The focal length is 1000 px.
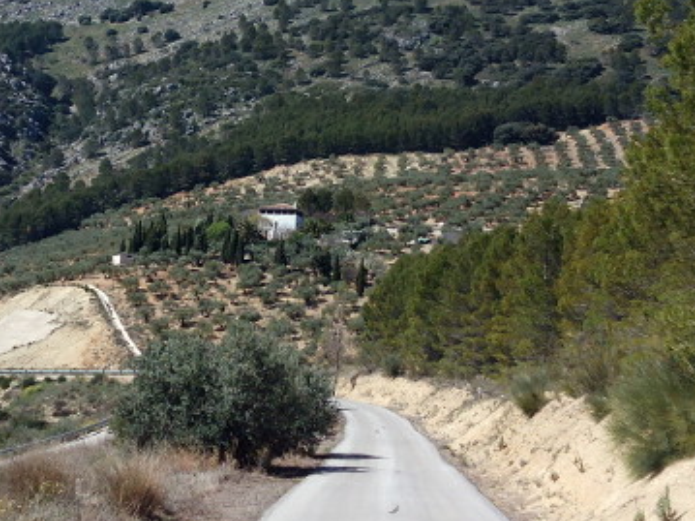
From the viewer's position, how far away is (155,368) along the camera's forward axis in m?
22.0

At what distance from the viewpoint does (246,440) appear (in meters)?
23.0

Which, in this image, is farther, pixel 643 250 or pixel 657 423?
pixel 643 250

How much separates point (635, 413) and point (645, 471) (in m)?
0.81

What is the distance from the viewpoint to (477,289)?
4337cm

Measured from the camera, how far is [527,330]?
3353 cm

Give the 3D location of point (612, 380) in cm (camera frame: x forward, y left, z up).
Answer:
(1975, -503, -228)

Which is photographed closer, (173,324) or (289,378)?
(289,378)

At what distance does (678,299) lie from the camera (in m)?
13.7

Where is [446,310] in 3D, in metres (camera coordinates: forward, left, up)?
(47.20, -4.51, -2.32)

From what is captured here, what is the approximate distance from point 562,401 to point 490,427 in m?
7.60

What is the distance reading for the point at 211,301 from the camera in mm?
70938

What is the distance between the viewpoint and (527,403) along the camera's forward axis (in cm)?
2626

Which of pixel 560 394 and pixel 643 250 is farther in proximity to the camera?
pixel 560 394

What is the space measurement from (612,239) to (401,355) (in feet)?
130

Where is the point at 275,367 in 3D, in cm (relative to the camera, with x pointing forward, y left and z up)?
(2334, 170, -248)

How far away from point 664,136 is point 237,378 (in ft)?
36.3

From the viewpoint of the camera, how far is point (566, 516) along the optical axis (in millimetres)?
16530

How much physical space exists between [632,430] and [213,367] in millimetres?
10187

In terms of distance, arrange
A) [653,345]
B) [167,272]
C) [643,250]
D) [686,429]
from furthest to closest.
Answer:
1. [167,272]
2. [643,250]
3. [653,345]
4. [686,429]

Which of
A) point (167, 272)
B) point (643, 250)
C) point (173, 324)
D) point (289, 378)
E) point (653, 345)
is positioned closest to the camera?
point (653, 345)

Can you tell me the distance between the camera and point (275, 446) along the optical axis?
959 inches

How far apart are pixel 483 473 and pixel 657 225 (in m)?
11.8
